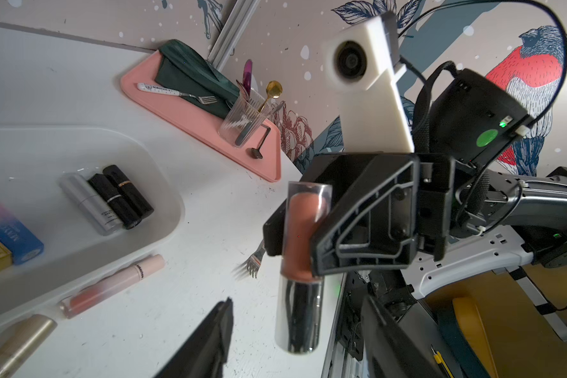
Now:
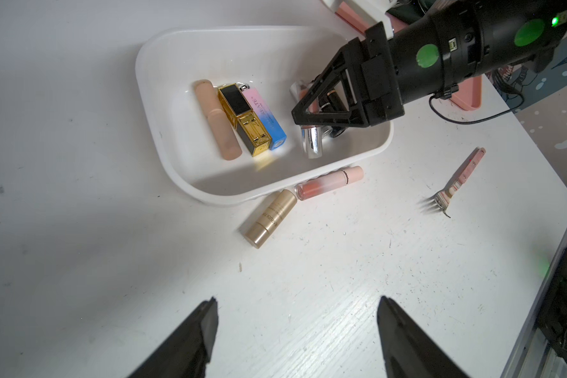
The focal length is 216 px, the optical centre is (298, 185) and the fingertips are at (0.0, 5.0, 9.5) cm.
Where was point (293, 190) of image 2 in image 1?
[53, 310]
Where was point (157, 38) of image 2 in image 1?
out of view
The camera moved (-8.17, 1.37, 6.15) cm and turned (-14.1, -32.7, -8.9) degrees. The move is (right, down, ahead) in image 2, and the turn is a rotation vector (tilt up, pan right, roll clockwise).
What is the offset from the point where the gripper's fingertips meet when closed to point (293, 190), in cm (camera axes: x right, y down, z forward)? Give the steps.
Same point in image 1: (53, 310)
Lens distortion: small
Corrected for the turn = (53, 310) rotated by (14.1, 32.7, 8.9) degrees = (237, 203)
Shift in x = 237 − 293 = -56 px
Pixels from centre = 237 − 298 = -61 px
Depth = (focal length × move right − pixels from centre × move ahead) / shift = (216 × (-8.17) − (-61) × 6.15) / (-56) = (-1764.72 − (-375.15)) / (-56) = -1389.57 / (-56) = 24.8 cm
Right of the camera = (x − centre x) × depth / focal length = (293 − 298) × 24.8 / 216 = -0.6 cm
Down from the camera = (y − centre y) × depth / focal length = (190 − 185) × 24.8 / 216 = 0.6 cm
From the fingertips = (right, down, depth) − fingertips = (-0.6, 0.6, 24.8) − (0.0, 5.0, 9.5) = (-0.6, -4.4, 15.3) cm
Is that point where the fingertips would close? no
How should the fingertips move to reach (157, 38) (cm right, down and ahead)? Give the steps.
Same point in image 1: out of view, so can't triangulate
Estimated depth ≈ 19.3 cm
Right of the camera ≈ -12.5 cm
Down from the camera ≈ -12.3 cm
From the fingertips = (right, down, depth) − fingertips = (-12.5, -12.3, 19.3) − (0.0, 5.0, 9.5) = (-12.5, -17.3, 9.8) cm
Is that point where the fingertips would close? no
